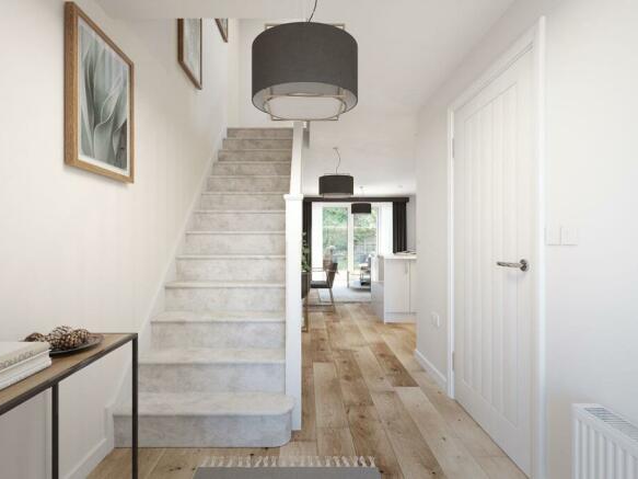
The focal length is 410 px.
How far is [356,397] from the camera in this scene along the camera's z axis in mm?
2895

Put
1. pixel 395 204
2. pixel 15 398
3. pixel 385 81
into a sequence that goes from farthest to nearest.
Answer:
pixel 395 204 → pixel 385 81 → pixel 15 398

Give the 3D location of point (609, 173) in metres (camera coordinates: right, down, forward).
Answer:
(1.01, -0.23, 1.45)

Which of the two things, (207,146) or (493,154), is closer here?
(493,154)

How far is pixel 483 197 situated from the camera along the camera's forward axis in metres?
2.45

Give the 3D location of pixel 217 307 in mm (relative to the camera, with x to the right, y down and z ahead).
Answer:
(-726, 483, 2878)

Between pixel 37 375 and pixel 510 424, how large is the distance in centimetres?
211

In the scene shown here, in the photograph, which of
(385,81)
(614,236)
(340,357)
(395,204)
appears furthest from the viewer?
(395,204)

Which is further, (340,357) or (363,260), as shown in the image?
(363,260)

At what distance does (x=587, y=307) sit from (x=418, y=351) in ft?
7.93

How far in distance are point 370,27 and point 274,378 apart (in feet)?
7.03

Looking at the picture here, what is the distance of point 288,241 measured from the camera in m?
2.45

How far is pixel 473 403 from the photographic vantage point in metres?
2.60

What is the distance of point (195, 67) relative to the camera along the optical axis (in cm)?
360

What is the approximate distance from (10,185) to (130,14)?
3.92 ft

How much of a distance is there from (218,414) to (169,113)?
6.98 feet

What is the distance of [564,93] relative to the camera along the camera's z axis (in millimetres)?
1697

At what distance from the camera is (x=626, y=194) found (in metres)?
1.37

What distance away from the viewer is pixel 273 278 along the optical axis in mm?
3123

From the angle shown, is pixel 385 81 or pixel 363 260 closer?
pixel 385 81

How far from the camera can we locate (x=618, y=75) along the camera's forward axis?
1410 millimetres

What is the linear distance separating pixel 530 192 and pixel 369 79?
1743 millimetres

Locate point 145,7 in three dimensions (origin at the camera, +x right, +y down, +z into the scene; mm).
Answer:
(-873, -1162, 2013)
